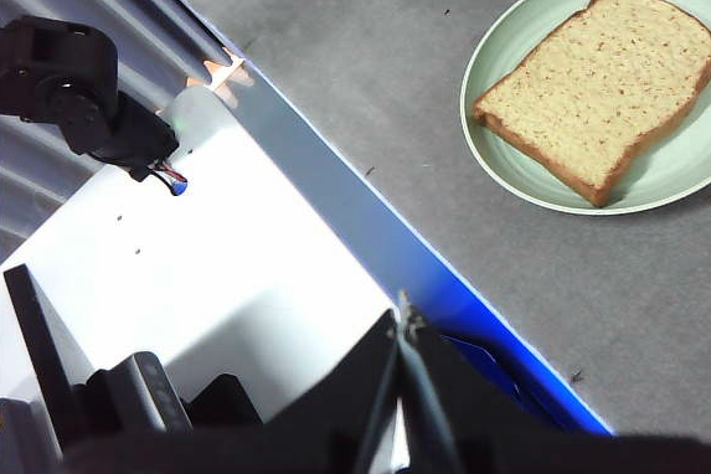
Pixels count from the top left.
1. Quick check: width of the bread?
About 14.0 cm.
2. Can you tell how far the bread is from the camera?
37.2 cm or so.
